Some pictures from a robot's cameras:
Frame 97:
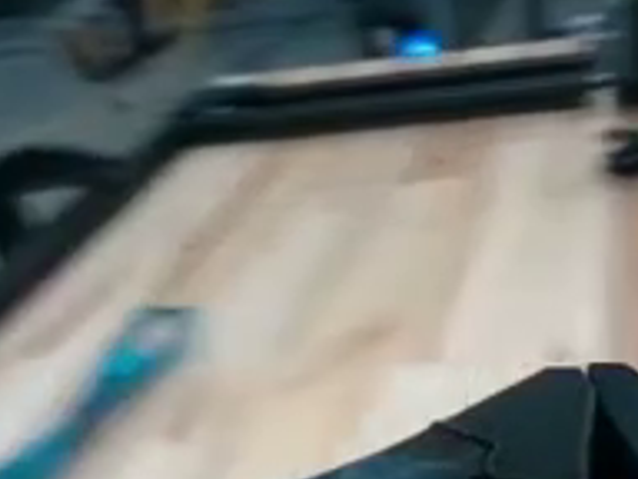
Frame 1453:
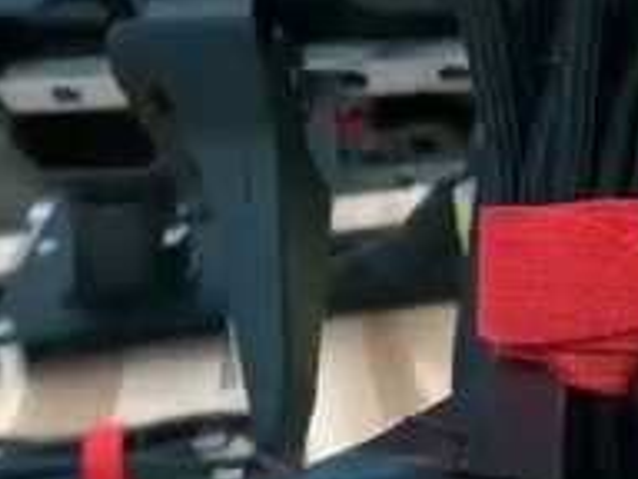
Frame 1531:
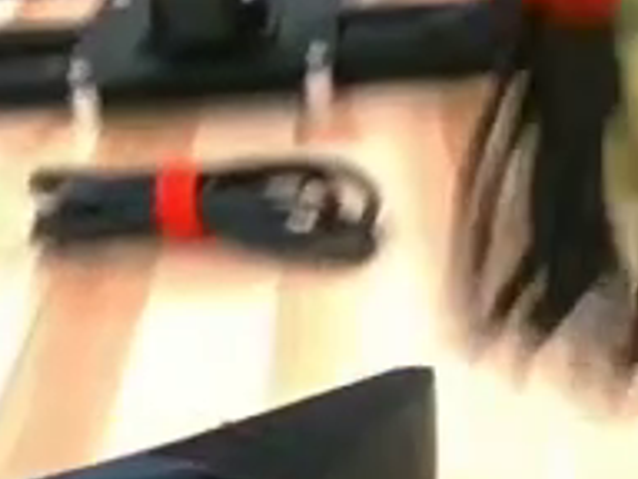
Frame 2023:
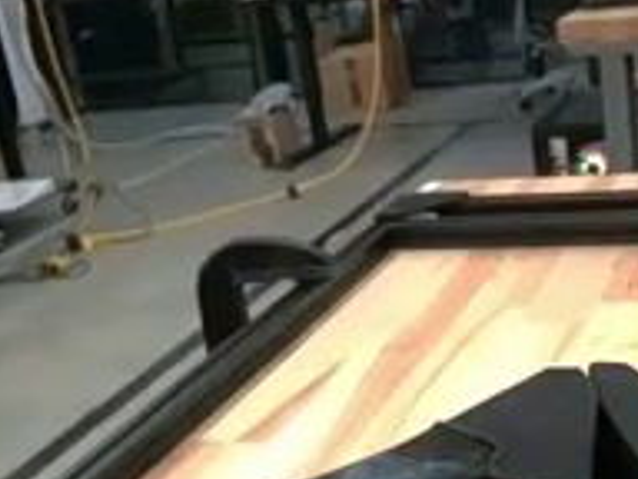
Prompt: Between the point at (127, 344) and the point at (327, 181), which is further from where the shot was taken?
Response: point at (327, 181)

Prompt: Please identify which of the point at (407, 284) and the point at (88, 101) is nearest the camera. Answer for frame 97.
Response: point at (407, 284)

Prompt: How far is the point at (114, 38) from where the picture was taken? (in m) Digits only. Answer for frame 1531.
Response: 0.54

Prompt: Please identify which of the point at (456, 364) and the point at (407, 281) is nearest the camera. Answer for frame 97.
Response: point at (456, 364)

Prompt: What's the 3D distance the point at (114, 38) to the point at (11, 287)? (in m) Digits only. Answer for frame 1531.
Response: 0.18

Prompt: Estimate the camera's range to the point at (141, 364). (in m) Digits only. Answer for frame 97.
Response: 0.50

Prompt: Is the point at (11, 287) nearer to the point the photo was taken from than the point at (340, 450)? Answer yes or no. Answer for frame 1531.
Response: no

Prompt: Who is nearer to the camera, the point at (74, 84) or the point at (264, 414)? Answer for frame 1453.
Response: point at (264, 414)

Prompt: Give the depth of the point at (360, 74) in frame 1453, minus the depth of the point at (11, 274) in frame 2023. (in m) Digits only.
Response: -3.59

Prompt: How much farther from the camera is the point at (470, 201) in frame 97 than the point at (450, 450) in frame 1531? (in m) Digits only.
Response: 0.32

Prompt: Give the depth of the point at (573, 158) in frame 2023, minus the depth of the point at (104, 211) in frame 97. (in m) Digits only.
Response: 1.92

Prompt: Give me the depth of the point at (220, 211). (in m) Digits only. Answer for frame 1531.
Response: 0.39

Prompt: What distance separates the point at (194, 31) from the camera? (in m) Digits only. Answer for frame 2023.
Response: 5.12

